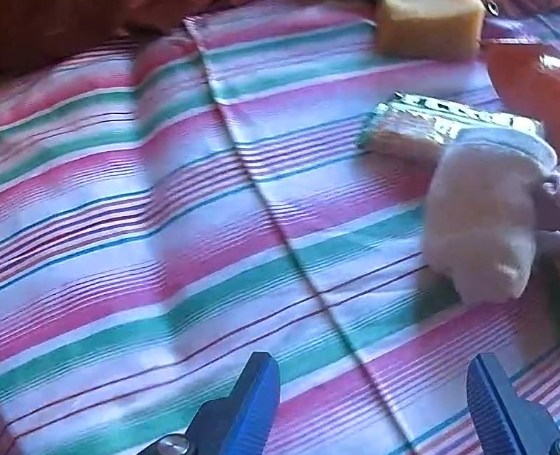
In camera coordinates, the spot at pixel (294, 443) has a depth of 157 mm.
From the viewpoint of this photo, the spot at pixel (422, 429) is 156 mm away.
The spot at pixel (62, 439) appears at a camera distance of 159 mm.
Comparing how far the spot at pixel (335, 1) and the spot at pixel (254, 412) are from the camera, the farther is the spot at pixel (335, 1).
From the lens, the spot at pixel (305, 356) is about 178 mm away.
Straight-line distance, the spot at pixel (305, 356) to the spot at pixel (335, 1): 315 mm.
